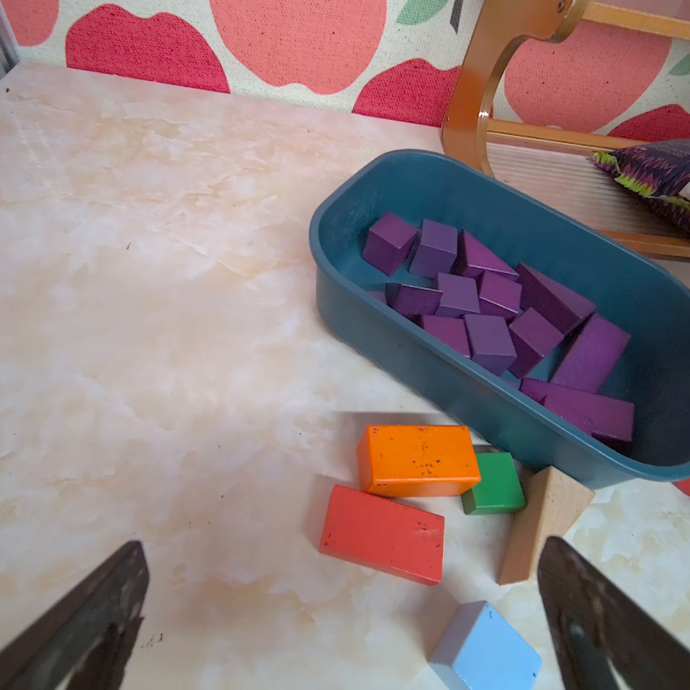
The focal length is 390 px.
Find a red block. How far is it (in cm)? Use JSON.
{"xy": [377, 533], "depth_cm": 19.2}
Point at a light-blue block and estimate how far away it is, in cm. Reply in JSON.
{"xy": [485, 657], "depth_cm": 15.9}
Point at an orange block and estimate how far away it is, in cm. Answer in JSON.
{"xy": [416, 461], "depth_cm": 20.2}
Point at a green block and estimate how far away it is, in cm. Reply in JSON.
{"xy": [496, 494], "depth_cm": 21.2}
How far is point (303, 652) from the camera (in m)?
0.174
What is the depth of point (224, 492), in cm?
20.6
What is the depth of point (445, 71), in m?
0.458
